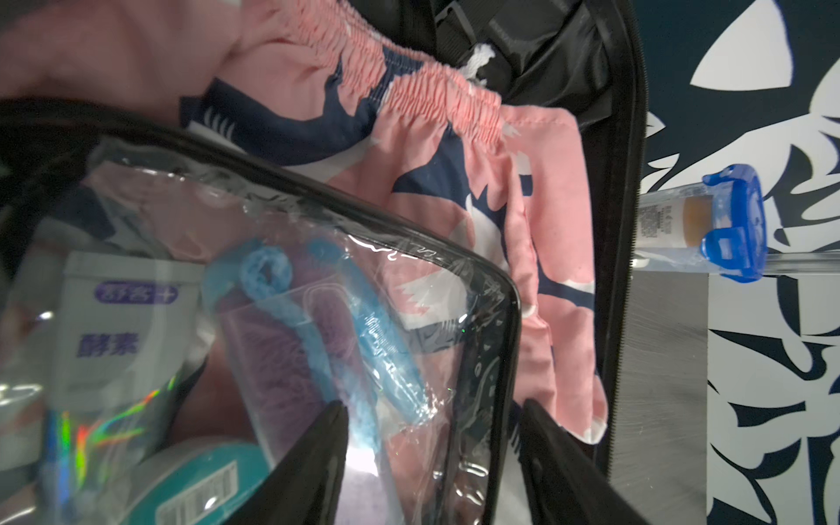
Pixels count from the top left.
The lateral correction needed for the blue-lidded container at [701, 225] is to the right.
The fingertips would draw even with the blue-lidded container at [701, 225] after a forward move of 6.4 inches.
